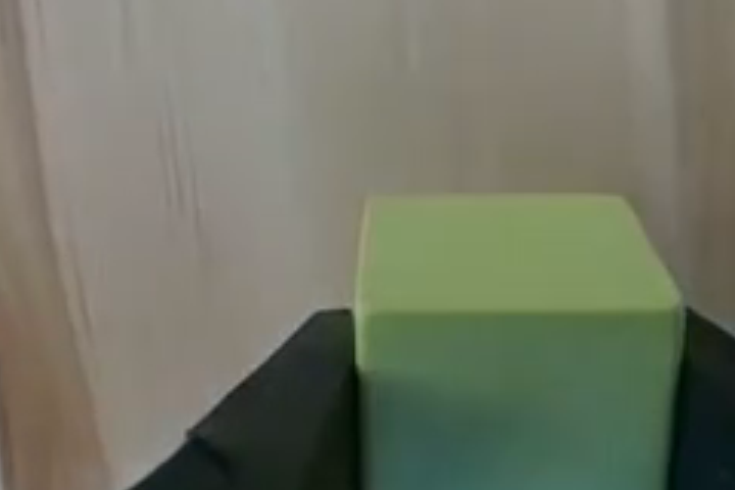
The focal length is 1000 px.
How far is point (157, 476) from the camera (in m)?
0.069
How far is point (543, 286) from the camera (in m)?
0.091
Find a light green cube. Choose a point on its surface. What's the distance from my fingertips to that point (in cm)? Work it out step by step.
Where the fingertips would meet: at (500, 363), depth: about 11.0 cm
Light green cube: at (516, 365), depth: about 8.7 cm
Forward = object depth - fingertip depth = 8.7 - 11.0 = -2.3 cm
Right of the fingertips: about -0.1 cm
Down from the fingertips: about -0.4 cm
Distance = sqrt(forward^2 + right^2 + down^2) = sqrt((-2.3)^2 + (-0.1)^2 + (-0.4)^2) = 2.3 cm
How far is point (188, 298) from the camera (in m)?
0.130
